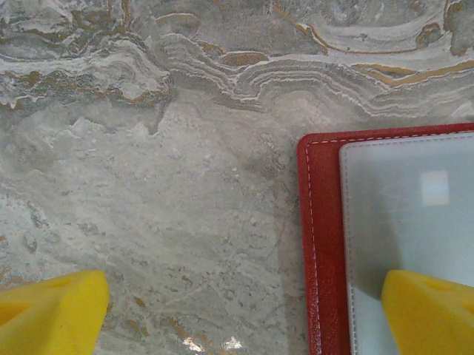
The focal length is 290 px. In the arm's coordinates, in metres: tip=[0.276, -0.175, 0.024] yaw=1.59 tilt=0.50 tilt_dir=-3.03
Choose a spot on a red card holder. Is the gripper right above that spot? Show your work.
Red card holder: at (318, 148)
Where the gripper would land: (246, 277)
Offset right in the picture ≈ 0.026 m
Offset up in the picture ≈ 0.046 m
Picture right, in the arm's axes = (cos(yaw), sin(yaw)) = (cos(1.59), sin(1.59)) = (-0.019, 1.000)
Picture up, in the arm's axes = (-sin(yaw), cos(yaw)) = (-1.000, -0.019)
Move = offset right * picture right + offset up * picture up = 0.026 * (-0.019, 1.000) + 0.046 * (-1.000, -0.019) = (-0.046, 0.025) m
Goal = tip + move = (0.276, -0.175) + (-0.046, 0.025) = (0.230, -0.150) m
Distance to move = sqrt((-0.046)^2 + 0.025^2) = 0.052 m
Lined up (within 0.02 m)? 0.052 >= 0.02, so no
